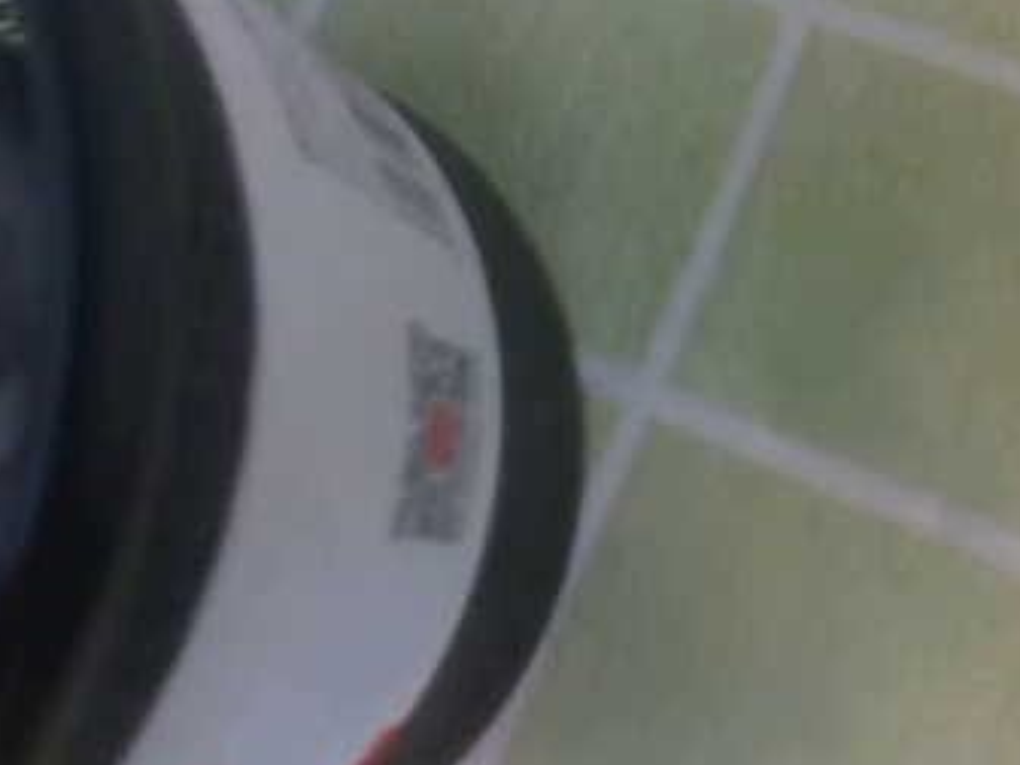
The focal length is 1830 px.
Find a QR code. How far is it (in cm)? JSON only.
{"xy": [438, 472], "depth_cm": 13.8}
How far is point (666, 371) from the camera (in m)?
0.180
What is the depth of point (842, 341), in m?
0.177
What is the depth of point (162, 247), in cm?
9.0
